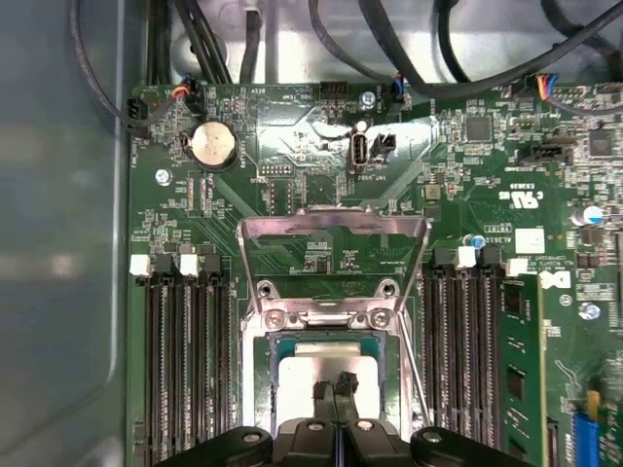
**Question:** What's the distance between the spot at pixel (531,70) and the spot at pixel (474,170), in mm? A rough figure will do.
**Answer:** 50mm

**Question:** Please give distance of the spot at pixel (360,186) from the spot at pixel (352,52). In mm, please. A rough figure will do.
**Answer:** 74mm

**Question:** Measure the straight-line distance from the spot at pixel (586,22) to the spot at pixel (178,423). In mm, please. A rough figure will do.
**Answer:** 283mm

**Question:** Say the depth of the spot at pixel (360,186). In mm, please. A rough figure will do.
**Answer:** 180mm

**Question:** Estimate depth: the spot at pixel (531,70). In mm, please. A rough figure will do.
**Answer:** 172mm

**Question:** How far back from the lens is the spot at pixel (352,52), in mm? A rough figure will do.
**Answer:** 197mm

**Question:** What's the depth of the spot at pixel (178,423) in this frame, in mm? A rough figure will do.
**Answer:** 171mm

